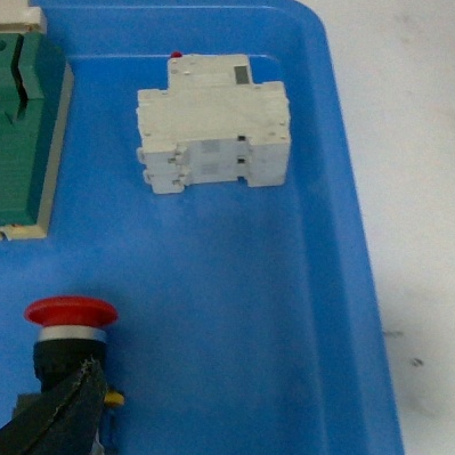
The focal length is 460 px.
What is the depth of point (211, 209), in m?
0.248
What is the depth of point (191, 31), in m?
0.285
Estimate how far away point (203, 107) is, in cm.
22.8
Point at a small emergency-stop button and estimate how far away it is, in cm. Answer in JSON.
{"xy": [72, 315], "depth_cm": 18.4}
